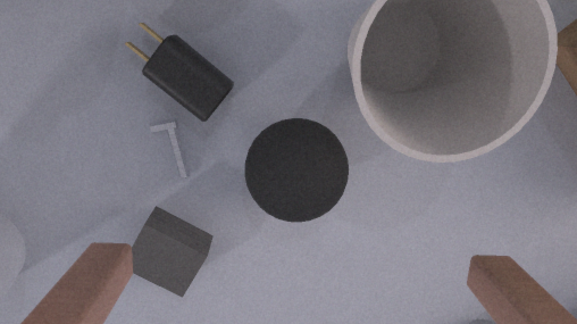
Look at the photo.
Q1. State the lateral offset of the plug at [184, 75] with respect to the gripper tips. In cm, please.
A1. Estimate: 5.4 centimeters to the left.

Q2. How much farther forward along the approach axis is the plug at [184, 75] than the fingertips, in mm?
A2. That'd be 128 millimeters.

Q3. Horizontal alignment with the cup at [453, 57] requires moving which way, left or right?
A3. The cup at [453, 57]? right.

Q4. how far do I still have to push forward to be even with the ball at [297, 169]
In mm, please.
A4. Roughly 100 millimeters.

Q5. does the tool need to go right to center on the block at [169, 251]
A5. no

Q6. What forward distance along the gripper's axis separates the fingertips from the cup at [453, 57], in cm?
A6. 13.2 centimeters in the pointing direction.

